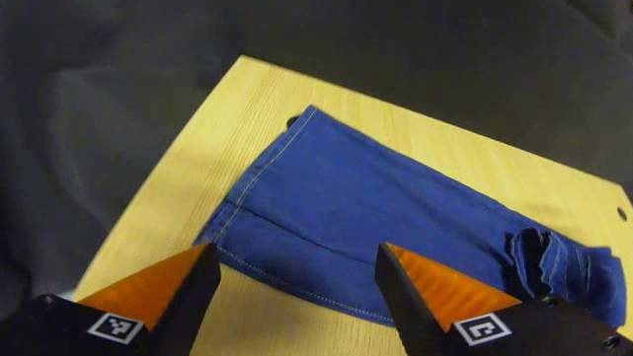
**Question:** Need to know if the point at (306, 161) is further from the camera than the point at (227, 48). Write 1 for yes and 0 for no.
**Answer:** 0

**Question:** What depth does the camera see the point at (103, 185) at, in cm?
**Answer:** 59.0 cm

**Question:** the camera and the point at (235, 162) more than 20 cm apart? Write 1 for yes and 0 for no.
**Answer:** 1

**Question:** Range to the point at (413, 275), in cm?
**Answer:** 12.7 cm

